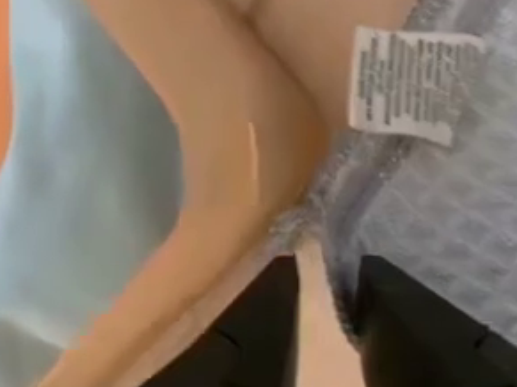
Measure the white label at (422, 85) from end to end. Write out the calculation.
Actual span: about 2.6 cm
Edge pixels: (350, 75), (466, 91)
Span in pixels = sqrt((466 - 350)^2 + (91 - 75)^2) = 117 px
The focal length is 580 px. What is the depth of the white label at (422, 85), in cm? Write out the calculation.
Depth = focal length * actual span / span in pixels = 580 * 2.6 / 117 = 12.9 cm
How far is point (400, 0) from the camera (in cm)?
14.5
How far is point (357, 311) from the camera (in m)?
0.096
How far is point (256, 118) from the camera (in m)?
0.133
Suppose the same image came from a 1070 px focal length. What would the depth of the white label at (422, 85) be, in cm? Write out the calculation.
Depth = focal length * actual span / span in pixels = 1070 * 2.6 / 117 = 23.8 cm
